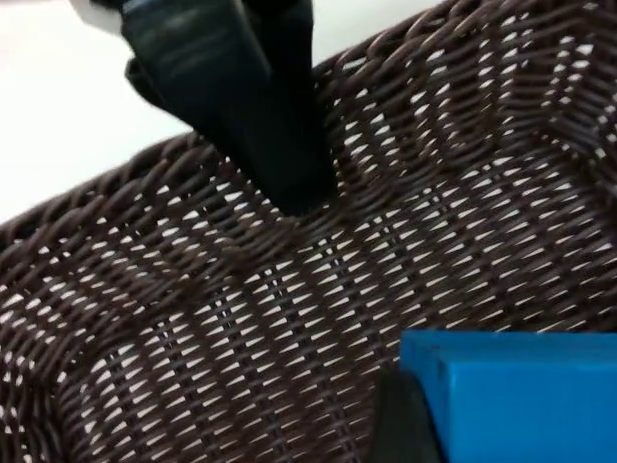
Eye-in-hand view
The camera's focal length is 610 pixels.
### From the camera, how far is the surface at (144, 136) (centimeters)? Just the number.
37.4

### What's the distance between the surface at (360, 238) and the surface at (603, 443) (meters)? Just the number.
0.187

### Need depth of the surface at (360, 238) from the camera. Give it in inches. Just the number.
10.6

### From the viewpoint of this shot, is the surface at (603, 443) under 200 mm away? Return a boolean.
true

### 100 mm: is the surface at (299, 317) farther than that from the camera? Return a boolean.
true

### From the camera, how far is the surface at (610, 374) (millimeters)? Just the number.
89

